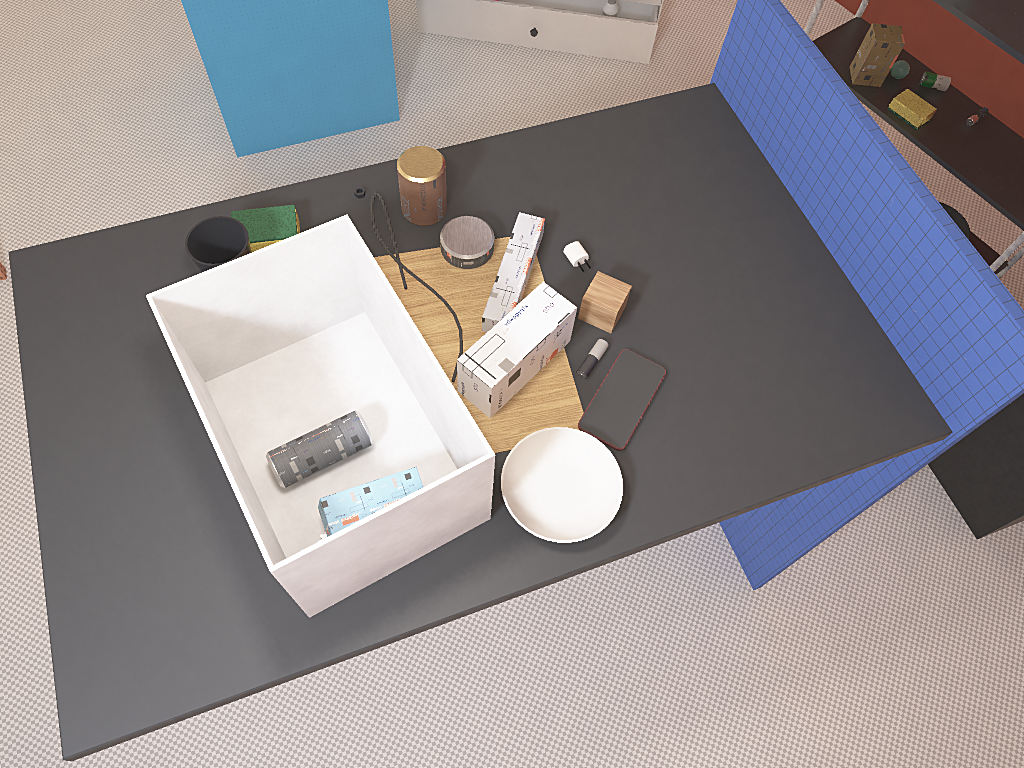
Query: depth of the box at (515, 349)
Result: about 1.074 meters
Query: Has the cube at (604, 302) got more than 0.58 meters of space between it and the camera? (Y/N)
Result: Y
Query: Tell me how far into the scene the can at (319, 449) sits, measured from the camera.
Result: about 1.035 meters
Query: Checking: how far is the box at (515, 349) from the cube at (604, 302)?
Result: about 0.176 meters
